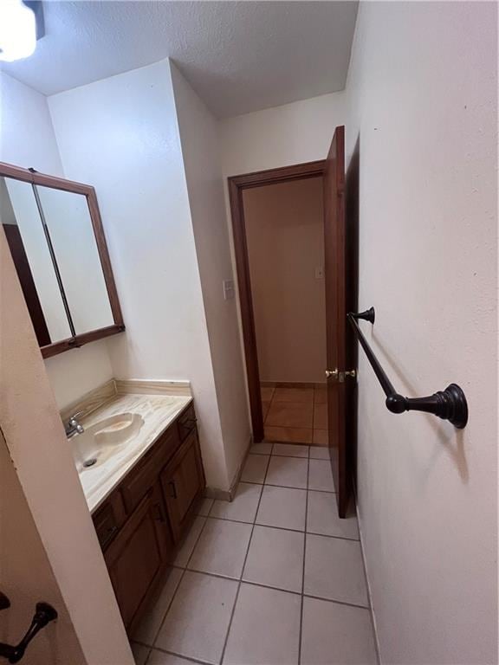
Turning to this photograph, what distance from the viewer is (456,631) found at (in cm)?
43

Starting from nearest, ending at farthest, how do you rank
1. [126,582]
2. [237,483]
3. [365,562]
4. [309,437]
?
[126,582]
[365,562]
[237,483]
[309,437]

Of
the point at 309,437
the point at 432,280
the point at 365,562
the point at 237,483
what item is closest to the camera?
the point at 432,280

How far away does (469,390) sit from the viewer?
1.20 ft

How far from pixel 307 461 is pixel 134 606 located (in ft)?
4.43

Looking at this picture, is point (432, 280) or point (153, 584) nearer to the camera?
point (432, 280)

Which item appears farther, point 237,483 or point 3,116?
point 237,483

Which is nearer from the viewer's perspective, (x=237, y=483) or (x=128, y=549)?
(x=128, y=549)

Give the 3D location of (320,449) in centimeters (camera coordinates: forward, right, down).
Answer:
(216, 59, 98)

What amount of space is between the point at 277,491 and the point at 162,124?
227 cm

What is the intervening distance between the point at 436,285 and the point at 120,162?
5.16 feet

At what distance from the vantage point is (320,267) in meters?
2.74

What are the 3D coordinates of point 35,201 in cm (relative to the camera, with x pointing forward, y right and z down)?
(123, -101, -62)

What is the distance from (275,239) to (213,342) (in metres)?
1.69

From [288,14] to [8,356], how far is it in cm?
157

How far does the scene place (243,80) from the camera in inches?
55.2

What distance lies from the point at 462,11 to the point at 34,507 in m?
1.08

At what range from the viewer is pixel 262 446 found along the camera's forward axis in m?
2.26

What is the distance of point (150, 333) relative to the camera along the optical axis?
5.16 ft

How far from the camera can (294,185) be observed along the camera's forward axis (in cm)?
257

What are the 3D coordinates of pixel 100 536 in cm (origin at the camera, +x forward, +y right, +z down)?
(95, -54, 75)

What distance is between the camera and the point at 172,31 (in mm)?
1078

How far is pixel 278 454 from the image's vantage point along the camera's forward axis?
2148 mm
